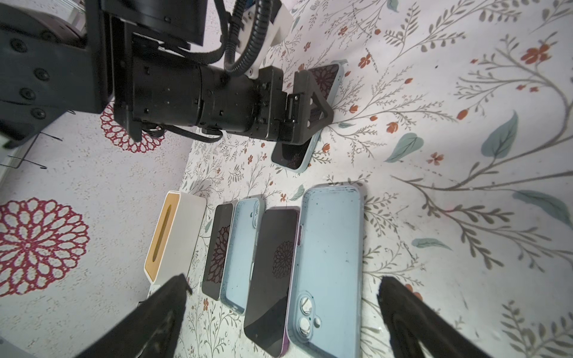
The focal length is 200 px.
Q1. Work out how far the gripper fingertips are from the pale blue-grey phone case at pixel <249, 209>.
1. 72.4 centimetres
2. 124.2 centimetres
3. 42.2 centimetres
4. 24.6 centimetres
A1. 4

